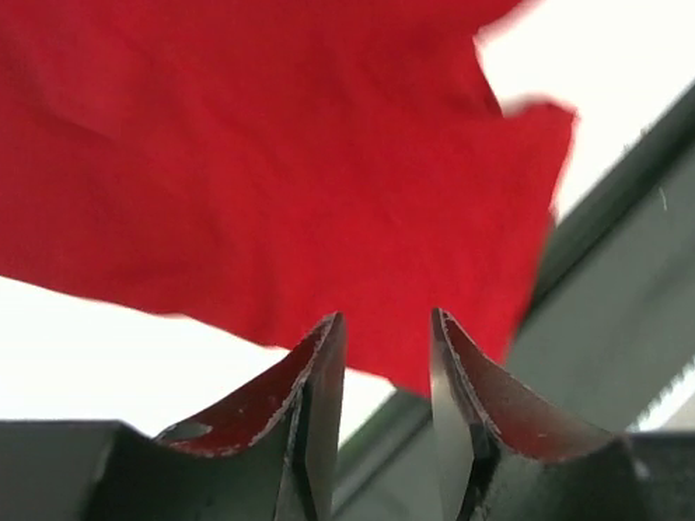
Operator: Which is the more distant of point (307, 486) and the red cloth @ (215, 126)?
Robot: the red cloth @ (215, 126)
Operator: Would you say point (362, 128) lies more than 600 millimeters from where the camera is? Return a boolean.
Robot: false
Operator: Estimate the true distance between the red cloth @ (215, 126) and point (362, 128).
Robot: 73 millimeters
Operator: is point (119, 301) closer than 360 millimeters to the camera
Return a boolean.
Robot: true
Operator: How far back from the lens is point (676, 41)?
Robot: 306 millimeters
Operator: How far back from the lens is point (315, 30)?
Robot: 272 millimeters
